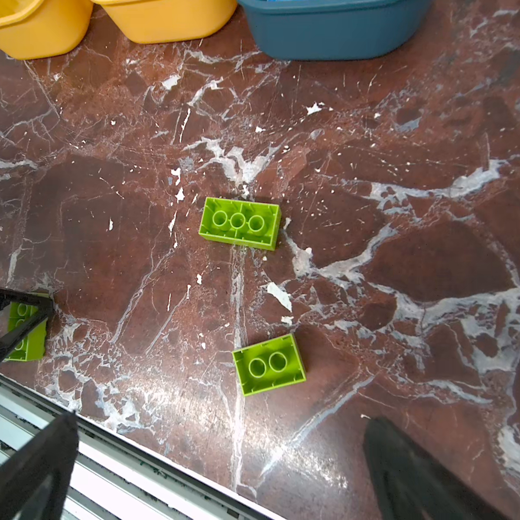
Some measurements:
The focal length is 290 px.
length (the smaller green brick at (269,363)) (inches): 1.9
farther from viewpoint the green lego at (29,351) vs the blue tub: green lego
the smaller green brick at (269,363)–the blue tub at (298,29) distance (inches): 9.6
sensor-to-smaller green brick at (269,363) distance (inches): 8.6
